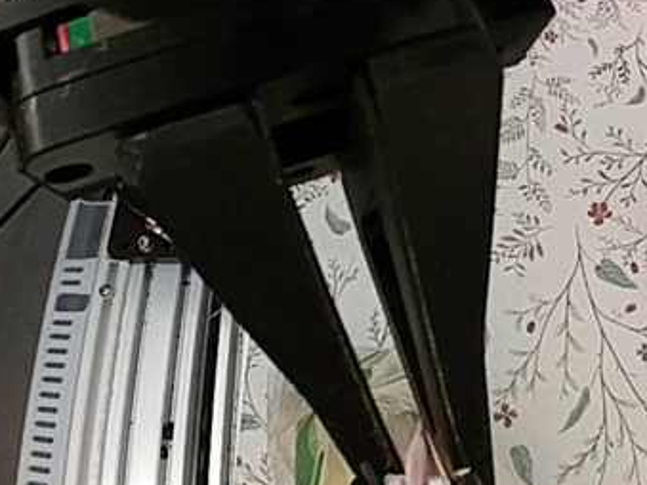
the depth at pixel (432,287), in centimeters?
9.1 centimeters from the camera.

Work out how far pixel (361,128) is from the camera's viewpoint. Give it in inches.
Its depth is about 3.6 inches.

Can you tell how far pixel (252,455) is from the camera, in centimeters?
Roughly 40.2 centimeters from the viewpoint.

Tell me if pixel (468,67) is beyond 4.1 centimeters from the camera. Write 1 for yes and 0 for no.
1

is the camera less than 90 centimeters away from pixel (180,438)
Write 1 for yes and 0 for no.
1

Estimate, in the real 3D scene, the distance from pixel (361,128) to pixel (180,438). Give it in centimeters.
Straight line: 36.7 centimeters.

